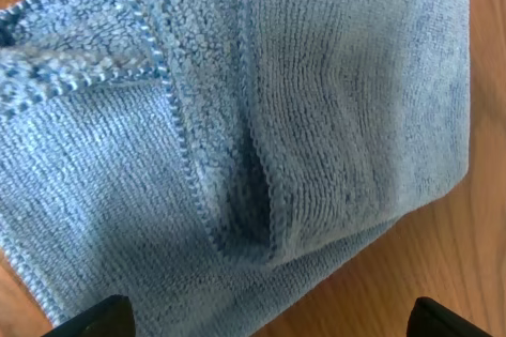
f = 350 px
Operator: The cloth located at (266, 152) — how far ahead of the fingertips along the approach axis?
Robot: 0.8 inches from the fingertips.
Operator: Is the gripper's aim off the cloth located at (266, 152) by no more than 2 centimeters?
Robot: No
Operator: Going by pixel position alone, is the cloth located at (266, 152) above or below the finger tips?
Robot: The cloth located at (266, 152) appears above the finger tips in the shot.
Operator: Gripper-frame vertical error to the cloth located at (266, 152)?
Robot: Go 1.6 inches up.
